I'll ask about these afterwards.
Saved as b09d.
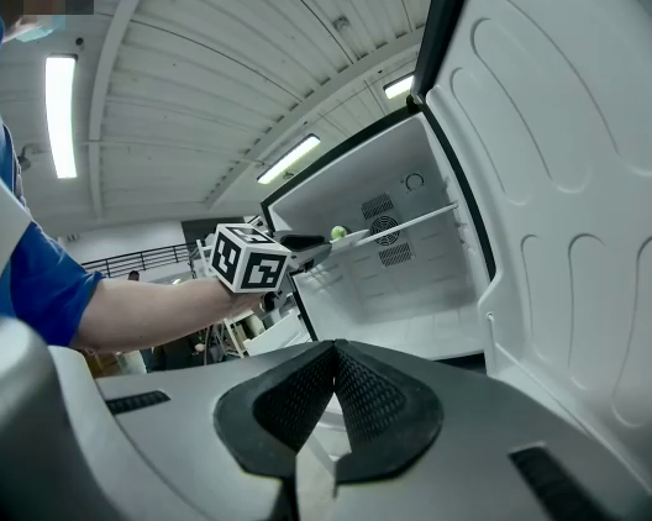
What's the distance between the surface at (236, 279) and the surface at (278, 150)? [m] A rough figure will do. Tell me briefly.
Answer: 2.9 m or so.
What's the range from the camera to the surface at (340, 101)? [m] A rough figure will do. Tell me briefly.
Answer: About 1.9 m from the camera.
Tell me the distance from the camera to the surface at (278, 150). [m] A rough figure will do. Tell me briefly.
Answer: Close to 2.5 m.
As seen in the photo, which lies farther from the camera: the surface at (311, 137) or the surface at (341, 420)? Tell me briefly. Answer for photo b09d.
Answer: The surface at (311, 137), by depth.
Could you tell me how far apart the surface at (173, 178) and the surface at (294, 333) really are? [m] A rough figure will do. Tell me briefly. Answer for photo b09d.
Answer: I'd say 2.8 m.
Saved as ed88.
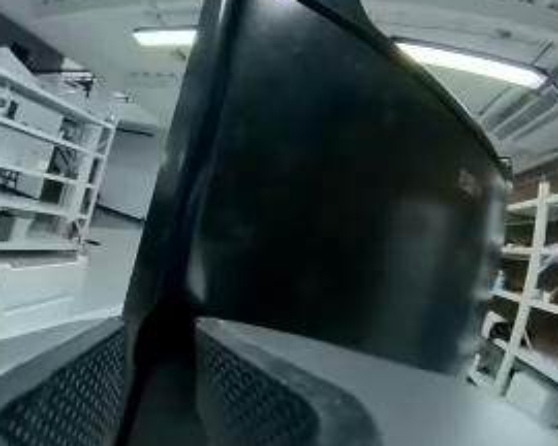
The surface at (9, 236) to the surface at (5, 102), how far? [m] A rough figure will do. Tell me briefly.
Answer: ~1.4 m
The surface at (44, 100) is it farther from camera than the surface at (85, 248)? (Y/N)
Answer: N
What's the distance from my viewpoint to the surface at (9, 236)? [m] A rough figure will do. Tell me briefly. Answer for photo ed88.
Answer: Roughly 2.4 m.
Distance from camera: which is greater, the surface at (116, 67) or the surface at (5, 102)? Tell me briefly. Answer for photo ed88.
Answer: The surface at (116, 67) sits farther back.
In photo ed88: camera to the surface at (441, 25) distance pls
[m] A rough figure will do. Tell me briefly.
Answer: Approximately 2.2 m.
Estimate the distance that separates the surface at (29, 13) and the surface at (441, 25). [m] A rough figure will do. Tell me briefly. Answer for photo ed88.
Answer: The distance is about 3.9 m.
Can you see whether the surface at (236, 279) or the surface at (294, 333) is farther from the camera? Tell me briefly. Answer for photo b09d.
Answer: The surface at (294, 333) is the more distant one.
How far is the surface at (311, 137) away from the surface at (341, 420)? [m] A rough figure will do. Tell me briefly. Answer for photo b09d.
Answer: Around 2.5 m, point to point.
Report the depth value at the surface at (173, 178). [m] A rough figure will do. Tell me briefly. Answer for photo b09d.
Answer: I'd estimate 2.1 m.
